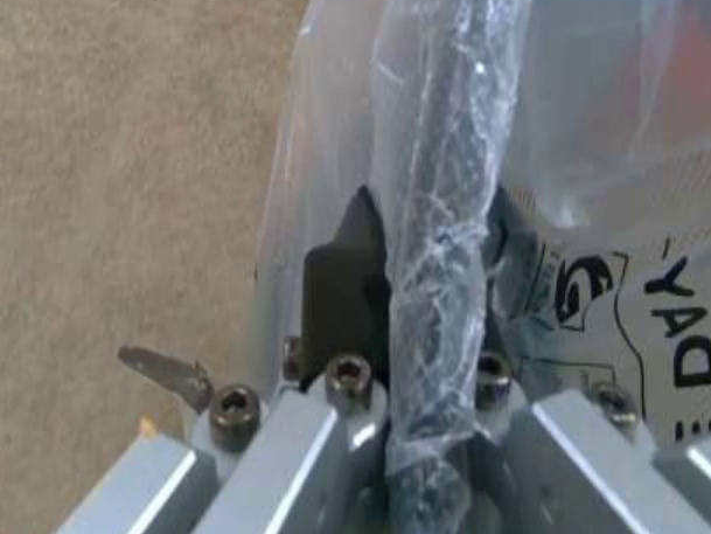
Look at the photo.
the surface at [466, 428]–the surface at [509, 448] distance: 0.8 centimeters
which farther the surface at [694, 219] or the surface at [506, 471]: the surface at [694, 219]
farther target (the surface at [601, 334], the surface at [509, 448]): the surface at [601, 334]
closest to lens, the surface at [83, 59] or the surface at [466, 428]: the surface at [466, 428]
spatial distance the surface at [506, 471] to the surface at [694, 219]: 18.8 centimeters
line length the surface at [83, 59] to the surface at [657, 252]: 40.2 centimeters
